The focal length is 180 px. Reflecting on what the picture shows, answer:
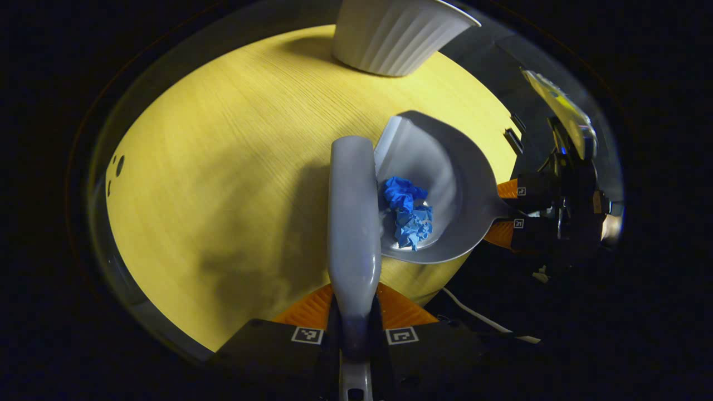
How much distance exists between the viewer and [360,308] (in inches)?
3.54

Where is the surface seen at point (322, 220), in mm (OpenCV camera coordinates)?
(-35, 20, 183)

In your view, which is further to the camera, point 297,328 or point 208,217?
point 208,217

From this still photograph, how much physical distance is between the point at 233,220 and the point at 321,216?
3.95 inches

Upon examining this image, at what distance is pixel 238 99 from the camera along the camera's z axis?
6.31 inches

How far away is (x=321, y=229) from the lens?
182 millimetres

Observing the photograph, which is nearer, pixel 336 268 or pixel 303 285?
pixel 336 268

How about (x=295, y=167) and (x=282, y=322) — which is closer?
(x=282, y=322)

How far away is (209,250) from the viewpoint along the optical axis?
0.152 meters

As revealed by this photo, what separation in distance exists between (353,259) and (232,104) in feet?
0.834

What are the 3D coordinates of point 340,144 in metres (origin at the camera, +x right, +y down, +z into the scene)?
(-0.011, -0.049, 0.125)

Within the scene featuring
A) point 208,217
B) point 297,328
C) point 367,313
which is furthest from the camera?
point 208,217

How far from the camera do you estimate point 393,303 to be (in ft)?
0.316

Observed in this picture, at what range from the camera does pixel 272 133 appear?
0.568ft

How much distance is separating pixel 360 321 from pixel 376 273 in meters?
0.038

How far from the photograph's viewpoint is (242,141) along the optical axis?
165mm

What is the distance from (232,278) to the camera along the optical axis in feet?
0.516

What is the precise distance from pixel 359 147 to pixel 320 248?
0.122 m

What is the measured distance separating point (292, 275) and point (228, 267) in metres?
0.080

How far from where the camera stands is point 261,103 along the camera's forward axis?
0.169m

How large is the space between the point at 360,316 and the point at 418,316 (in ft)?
0.116

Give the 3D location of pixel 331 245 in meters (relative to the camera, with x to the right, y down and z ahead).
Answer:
(-0.014, 0.029, 0.102)

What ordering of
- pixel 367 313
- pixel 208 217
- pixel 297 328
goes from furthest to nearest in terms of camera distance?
pixel 208 217 > pixel 367 313 > pixel 297 328
